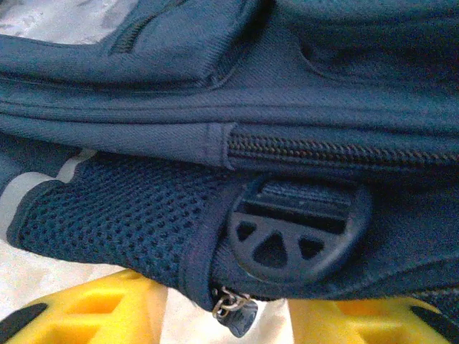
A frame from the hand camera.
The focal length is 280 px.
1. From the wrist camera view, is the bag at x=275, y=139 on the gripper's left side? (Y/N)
N
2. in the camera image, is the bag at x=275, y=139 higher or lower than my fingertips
higher
